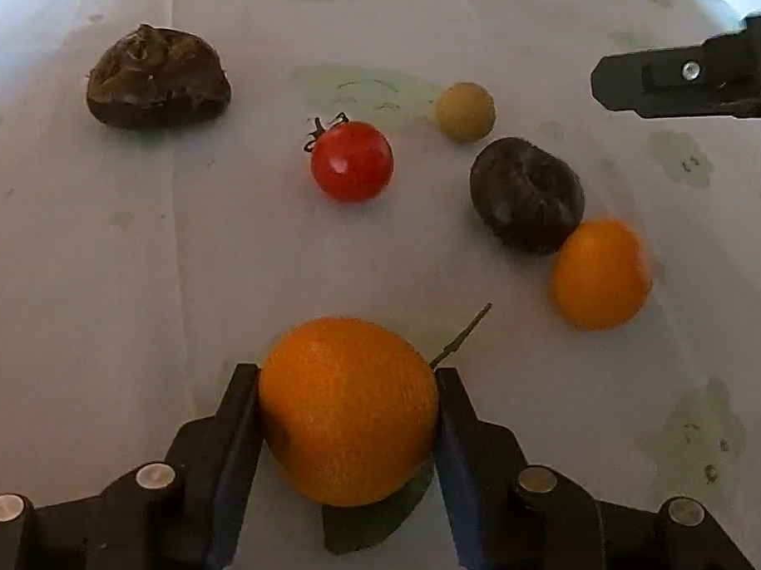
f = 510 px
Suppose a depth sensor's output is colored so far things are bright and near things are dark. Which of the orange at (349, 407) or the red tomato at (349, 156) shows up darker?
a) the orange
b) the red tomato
a
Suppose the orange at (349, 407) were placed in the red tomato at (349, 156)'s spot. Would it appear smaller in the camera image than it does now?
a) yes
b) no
a
